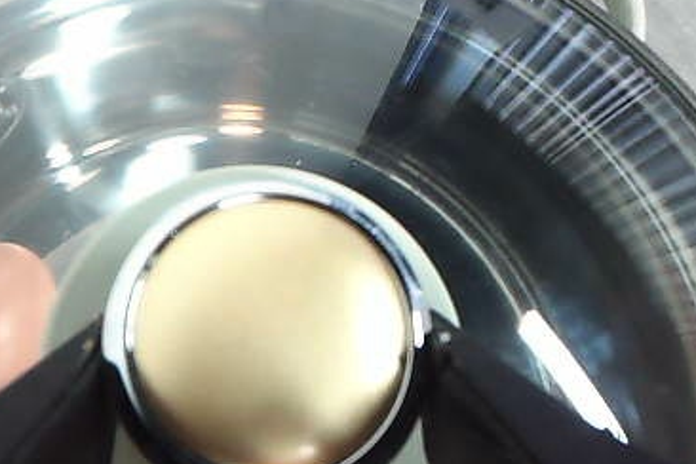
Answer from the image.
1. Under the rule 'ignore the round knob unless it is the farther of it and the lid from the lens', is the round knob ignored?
yes
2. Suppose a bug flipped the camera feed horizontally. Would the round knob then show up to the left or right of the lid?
left
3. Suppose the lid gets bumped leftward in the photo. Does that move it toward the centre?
no
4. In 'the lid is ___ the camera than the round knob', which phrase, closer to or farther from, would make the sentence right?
farther from
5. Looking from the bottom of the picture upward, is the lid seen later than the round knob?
yes
